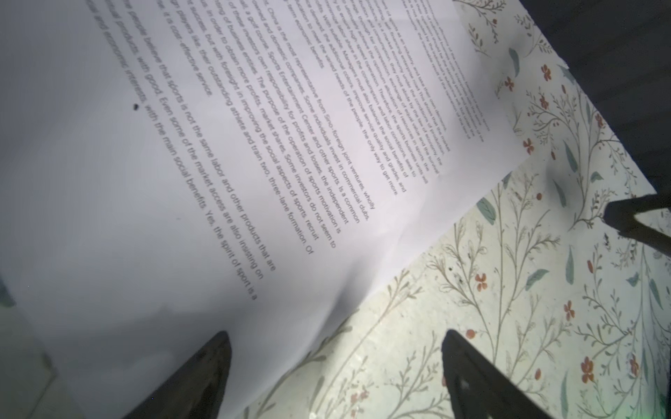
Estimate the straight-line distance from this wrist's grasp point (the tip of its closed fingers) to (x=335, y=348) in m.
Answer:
0.028

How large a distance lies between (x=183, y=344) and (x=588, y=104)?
414mm

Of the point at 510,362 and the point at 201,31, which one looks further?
the point at 510,362

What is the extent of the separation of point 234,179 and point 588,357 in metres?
0.299

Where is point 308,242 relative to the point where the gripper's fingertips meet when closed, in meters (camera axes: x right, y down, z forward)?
(-0.013, -0.035, 0.027)

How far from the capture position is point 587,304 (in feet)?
0.672

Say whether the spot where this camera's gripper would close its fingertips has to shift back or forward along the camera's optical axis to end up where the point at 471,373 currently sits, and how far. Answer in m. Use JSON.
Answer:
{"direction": "back", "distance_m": 0.021}

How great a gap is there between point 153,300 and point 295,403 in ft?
0.246

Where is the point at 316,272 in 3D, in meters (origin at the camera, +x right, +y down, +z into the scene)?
(-0.010, 0.030, 0.120)

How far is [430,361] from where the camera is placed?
13.8 cm

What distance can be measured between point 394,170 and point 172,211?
119mm

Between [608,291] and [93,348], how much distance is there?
1.215ft

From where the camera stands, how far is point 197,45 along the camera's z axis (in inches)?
4.51

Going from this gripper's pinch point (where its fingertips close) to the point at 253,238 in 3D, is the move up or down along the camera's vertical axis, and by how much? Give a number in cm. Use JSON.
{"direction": "up", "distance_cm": 3.8}

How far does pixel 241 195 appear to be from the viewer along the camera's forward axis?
112mm

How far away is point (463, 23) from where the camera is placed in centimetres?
19.8

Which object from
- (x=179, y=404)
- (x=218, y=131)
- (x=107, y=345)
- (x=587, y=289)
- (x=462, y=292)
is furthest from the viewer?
(x=587, y=289)

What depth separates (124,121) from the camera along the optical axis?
99mm

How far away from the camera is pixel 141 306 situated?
0.092 meters

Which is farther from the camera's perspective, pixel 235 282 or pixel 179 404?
pixel 235 282

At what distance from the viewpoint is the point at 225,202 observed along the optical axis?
10.9cm

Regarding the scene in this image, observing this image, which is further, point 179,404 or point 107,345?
point 107,345

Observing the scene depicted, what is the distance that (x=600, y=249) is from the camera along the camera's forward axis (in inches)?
8.91

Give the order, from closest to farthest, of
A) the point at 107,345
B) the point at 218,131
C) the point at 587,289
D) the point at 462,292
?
the point at 107,345
the point at 218,131
the point at 462,292
the point at 587,289

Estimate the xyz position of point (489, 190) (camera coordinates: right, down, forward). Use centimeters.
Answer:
(11.7, -1.4, 17.9)

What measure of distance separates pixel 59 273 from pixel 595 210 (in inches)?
15.34

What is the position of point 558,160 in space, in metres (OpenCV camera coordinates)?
(0.211, -0.043, 0.222)
